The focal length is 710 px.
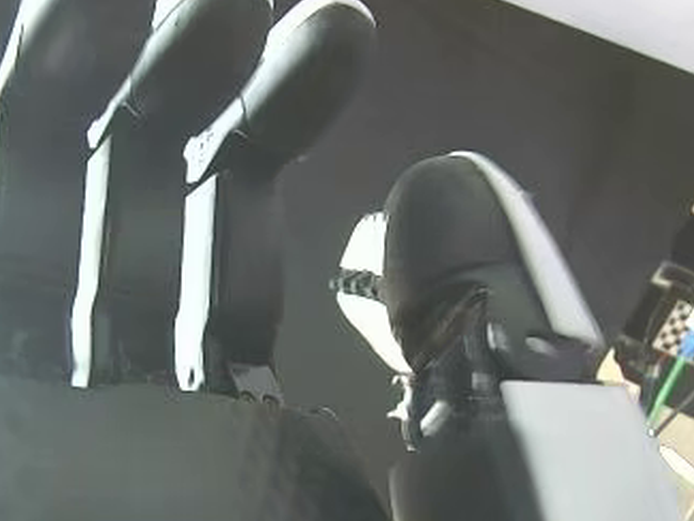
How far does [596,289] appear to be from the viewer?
117.2 centimetres

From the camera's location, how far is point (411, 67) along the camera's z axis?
991mm

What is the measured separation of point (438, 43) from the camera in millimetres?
987

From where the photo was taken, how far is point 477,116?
103.3 cm

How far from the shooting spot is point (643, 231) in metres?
1.151

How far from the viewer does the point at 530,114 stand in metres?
1.049

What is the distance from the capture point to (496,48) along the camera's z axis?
1.008 m

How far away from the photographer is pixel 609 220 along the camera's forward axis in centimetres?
113.2

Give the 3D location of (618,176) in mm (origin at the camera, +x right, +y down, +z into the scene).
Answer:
(387, -116, 1110)

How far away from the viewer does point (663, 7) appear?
68.2 centimetres
